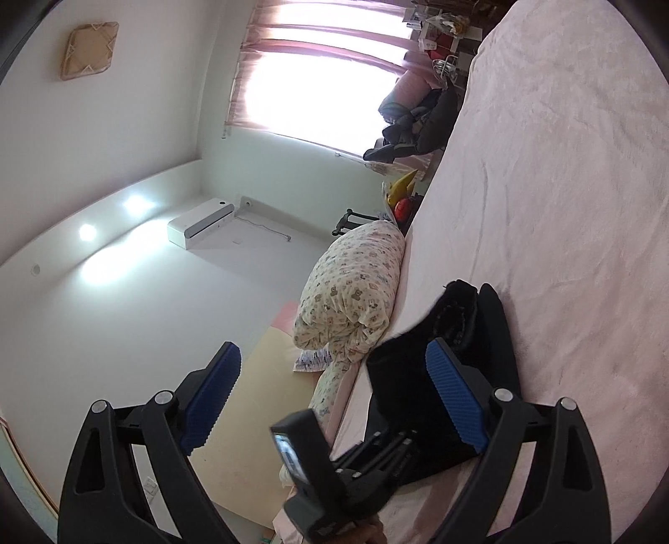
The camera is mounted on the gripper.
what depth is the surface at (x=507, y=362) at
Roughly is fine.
Looks like 19 cm.
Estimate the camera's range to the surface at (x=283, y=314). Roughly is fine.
Approximately 184 cm.
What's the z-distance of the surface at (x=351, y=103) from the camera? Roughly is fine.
Around 199 cm.
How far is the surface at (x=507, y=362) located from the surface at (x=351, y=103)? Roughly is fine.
Looks like 242 cm.
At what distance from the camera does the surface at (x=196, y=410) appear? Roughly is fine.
About 7 cm from the camera.
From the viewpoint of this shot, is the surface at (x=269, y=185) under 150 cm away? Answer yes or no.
no
